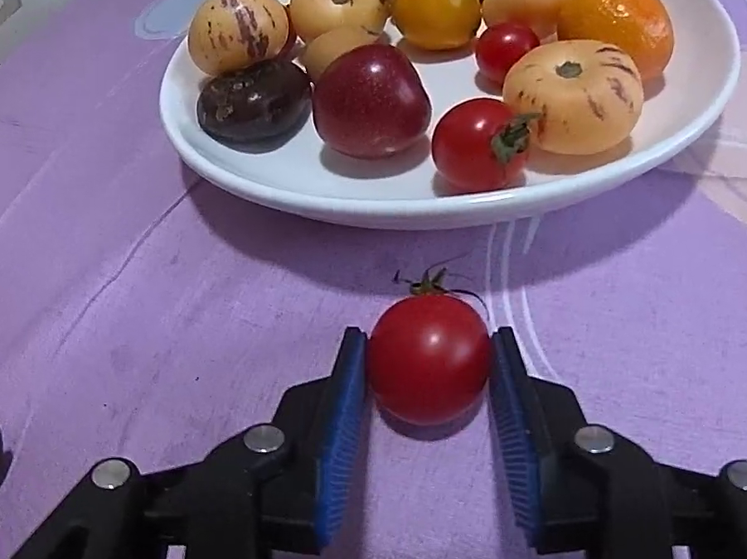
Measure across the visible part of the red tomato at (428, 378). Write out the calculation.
True size ~ 3.2 cm
Opposite edges: (426, 427), (432, 292)
Size in pixels = sqrt((432 - 426)**2 + (427 - 292)**2) = 135 px
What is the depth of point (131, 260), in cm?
17.8
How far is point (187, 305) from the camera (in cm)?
16.1
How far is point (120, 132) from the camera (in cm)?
24.3
